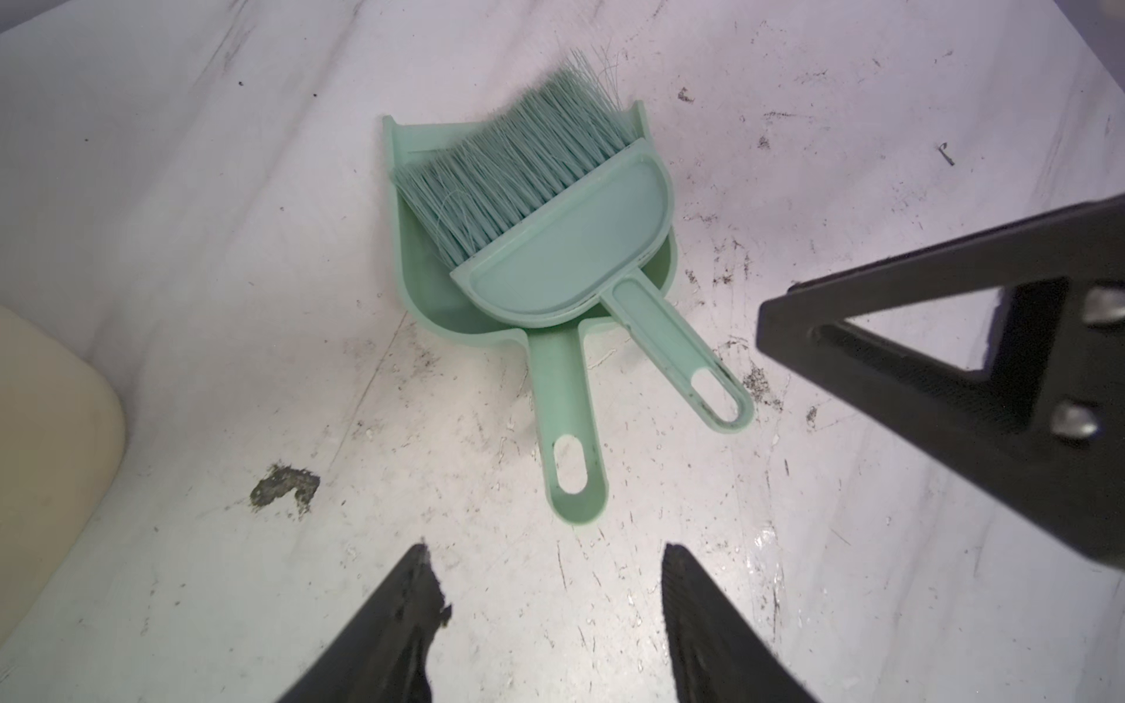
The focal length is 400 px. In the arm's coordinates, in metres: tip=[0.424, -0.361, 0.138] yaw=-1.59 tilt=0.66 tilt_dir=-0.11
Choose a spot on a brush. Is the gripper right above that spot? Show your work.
Brush: at (572, 243)
Spot straight below the gripper: (533, 496)
Gap right in the image ≈ 0.017 m
Gap up in the image ≈ 0.115 m
Image right, in the arm's axes = (cos(yaw), sin(yaw)) = (cos(-1.59), sin(-1.59)) = (-0.019, -1.000)
Image up, in the arm's axes = (-sin(yaw), cos(yaw)) = (1.000, -0.019)
Move = gap right × image right + gap up × image up = 0.017 × (-0.019, -1.000) + 0.115 × (1.000, -0.019) = (0.115, -0.019) m
New position = tip + move = (0.424, -0.361) + (0.115, -0.019) = (0.539, -0.380) m
Distance to move = √(0.115² + (-0.019)²) = 0.117 m
Lined up (within 0.02 m)? 0.117 ≥ 0.02, so no
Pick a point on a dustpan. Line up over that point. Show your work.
Dustpan: at (426, 286)
Spot straight below the gripper: (533, 496)
Gap right in the image ≈ -0.053 m
Gap up in the image ≈ 0.096 m
Image right, in the arm's axes = (cos(yaw), sin(yaw)) = (cos(-1.59), sin(-1.59)) = (-0.019, -1.000)
Image up, in the arm's axes = (-sin(yaw), cos(yaw)) = (1.000, -0.019)
Move = gap right × image right + gap up × image up = -0.053 × (-0.019, -1.000) + 0.096 × (1.000, -0.019) = (0.097, 0.051) m
New position = tip + move = (0.424, -0.361) + (0.097, 0.051) = (0.521, -0.310) m
Distance to move = √(0.097² + 0.051²) = 0.110 m
Already lined up (within 0.02 m)? 0.110 ≥ 0.02, so no
